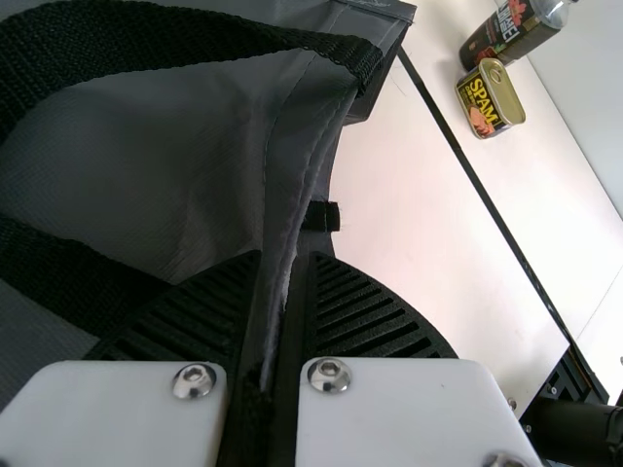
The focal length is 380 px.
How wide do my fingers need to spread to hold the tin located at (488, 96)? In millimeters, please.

roughly 65 mm

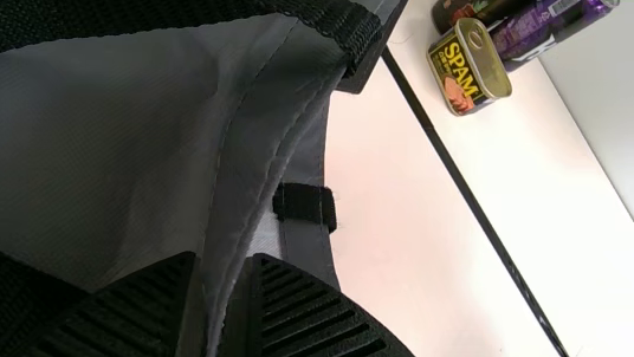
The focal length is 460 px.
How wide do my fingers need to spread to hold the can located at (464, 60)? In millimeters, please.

roughly 65 mm

